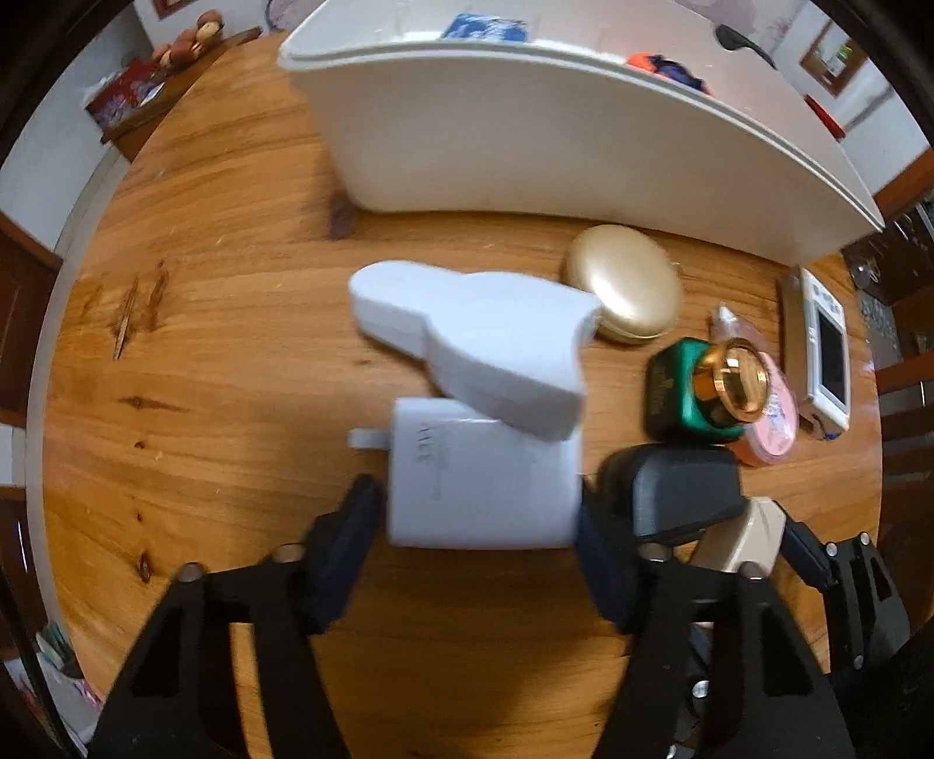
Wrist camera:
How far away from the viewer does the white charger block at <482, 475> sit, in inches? 3.8 in
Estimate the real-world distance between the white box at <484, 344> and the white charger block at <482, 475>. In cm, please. 3.6 cm
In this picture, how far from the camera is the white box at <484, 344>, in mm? 92 mm
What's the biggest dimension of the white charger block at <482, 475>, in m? 0.055 m
